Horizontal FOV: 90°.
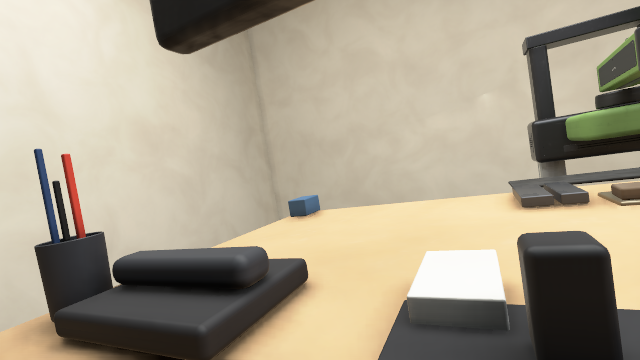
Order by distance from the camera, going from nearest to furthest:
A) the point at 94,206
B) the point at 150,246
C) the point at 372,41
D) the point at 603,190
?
the point at 603,190, the point at 94,206, the point at 150,246, the point at 372,41

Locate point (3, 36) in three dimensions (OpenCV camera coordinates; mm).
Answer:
(-1727, -783, 1737)

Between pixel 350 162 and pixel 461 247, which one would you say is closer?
pixel 461 247

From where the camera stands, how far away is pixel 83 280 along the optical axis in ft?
1.248

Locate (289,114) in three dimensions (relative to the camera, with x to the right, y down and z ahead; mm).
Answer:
(-347, -745, 3618)

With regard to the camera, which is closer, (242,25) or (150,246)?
(242,25)

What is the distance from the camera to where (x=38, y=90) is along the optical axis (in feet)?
6.062

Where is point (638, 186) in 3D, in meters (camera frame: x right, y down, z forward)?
(0.503, 0.010, 0.502)

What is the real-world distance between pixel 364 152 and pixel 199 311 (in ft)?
10.136

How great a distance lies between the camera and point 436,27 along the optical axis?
286.5 cm

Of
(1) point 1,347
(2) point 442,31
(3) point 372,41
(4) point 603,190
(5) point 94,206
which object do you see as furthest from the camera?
(3) point 372,41

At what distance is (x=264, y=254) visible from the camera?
1.062 ft

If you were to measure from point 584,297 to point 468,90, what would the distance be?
3.027 m

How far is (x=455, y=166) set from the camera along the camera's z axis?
9.580ft

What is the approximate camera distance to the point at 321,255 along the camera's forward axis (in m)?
0.500

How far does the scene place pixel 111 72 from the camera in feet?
7.358

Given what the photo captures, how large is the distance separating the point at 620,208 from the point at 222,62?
3.401 meters

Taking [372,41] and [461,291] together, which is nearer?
[461,291]

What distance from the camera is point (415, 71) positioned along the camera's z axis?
2983 mm

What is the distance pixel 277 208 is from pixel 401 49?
2191mm

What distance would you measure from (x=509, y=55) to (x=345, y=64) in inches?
57.56

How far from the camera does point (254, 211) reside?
11.306ft

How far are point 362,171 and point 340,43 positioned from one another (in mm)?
1335
